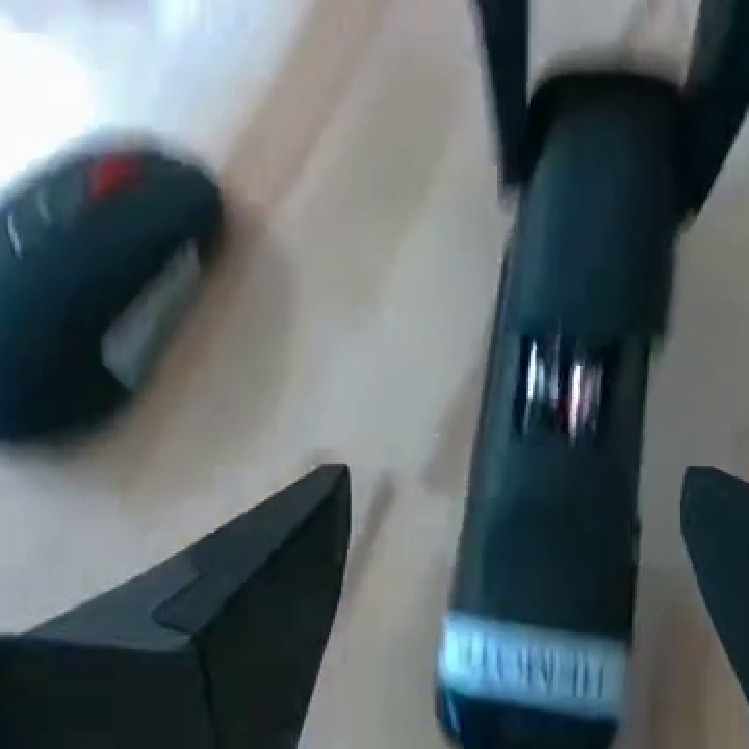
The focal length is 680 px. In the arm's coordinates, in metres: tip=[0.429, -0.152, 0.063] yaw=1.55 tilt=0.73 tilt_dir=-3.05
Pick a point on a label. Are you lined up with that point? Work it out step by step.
Label: pixel (519, 664)
Spot straight below the gripper: (518, 540)
Error right in the picture ≈ -0.001 m
Error up in the picture ≈ -0.026 m
Picture right, in the arm's axes = (cos(yaw), sin(yaw)) = (cos(1.55), sin(1.55)) = (0.021, 1.000)
Picture up, in the arm's axes = (-sin(yaw), cos(yaw)) = (-1.000, 0.021)
Move = error right · picture right + error up · picture up = -0.001 · (0.021, 1.000) + (-0.026) · (-1.000, 0.021) = (0.026, -0.002) m
Target = tip + move = (0.429, -0.152) + (0.026, -0.002) = (0.455, -0.154) m
Length of the move = √(0.026² + (-0.002)²) = 0.026 m
Lined up (within 0.02 m)? 0.026 ≥ 0.02, so no
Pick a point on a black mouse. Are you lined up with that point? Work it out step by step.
Black mouse: pixel (75, 277)
Spot straight below the gripper: (518, 540)
Error right in the picture ≈ -0.113 m
Error up in the picture ≈ 0.068 m
Picture right, in the arm's axes = (cos(yaw), sin(yaw)) = (cos(1.55), sin(1.55)) = (0.021, 1.000)
Picture up, in the arm's axes = (-sin(yaw), cos(yaw)) = (-1.000, 0.021)
Move = error right · picture right + error up · picture up = -0.113 · (0.021, 1.000) + 0.068 · (-1.000, 0.021) = (-0.070, -0.112) m
Target = tip + move = (0.429, -0.152) + (-0.070, -0.112) = (0.359, -0.264) m
Length of the move = √((-0.070)² + (-0.112)²) = 0.132 m
Lined up (within 0.02 m)? 0.132 ≥ 0.02, so no
